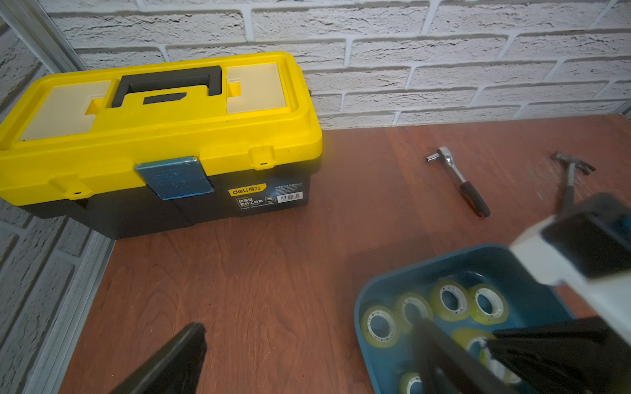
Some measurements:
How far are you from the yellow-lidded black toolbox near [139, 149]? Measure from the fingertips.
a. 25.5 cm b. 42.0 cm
a.
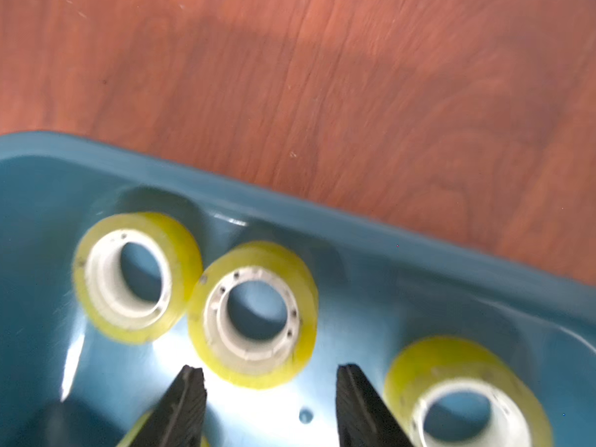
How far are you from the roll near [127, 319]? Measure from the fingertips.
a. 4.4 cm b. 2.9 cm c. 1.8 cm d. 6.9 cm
d.
